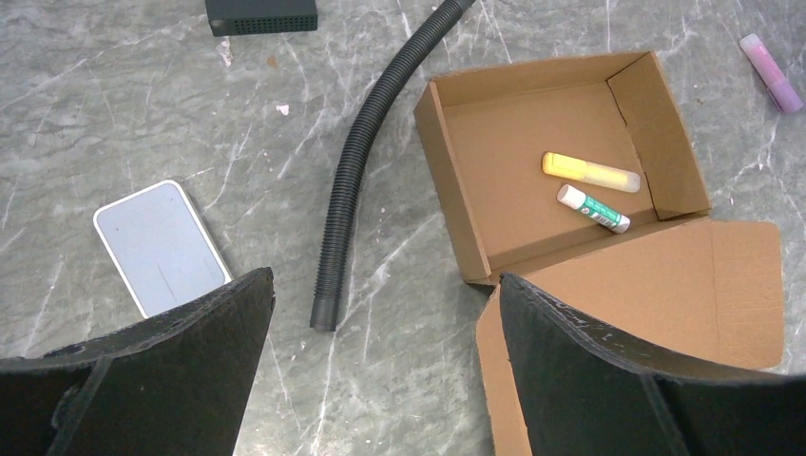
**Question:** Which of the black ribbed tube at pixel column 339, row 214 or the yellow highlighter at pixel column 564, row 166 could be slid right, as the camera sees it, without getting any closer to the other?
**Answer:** the yellow highlighter

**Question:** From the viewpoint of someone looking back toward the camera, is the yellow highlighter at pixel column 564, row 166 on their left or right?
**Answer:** left

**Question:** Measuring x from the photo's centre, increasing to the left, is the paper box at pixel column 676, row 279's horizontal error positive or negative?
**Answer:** negative

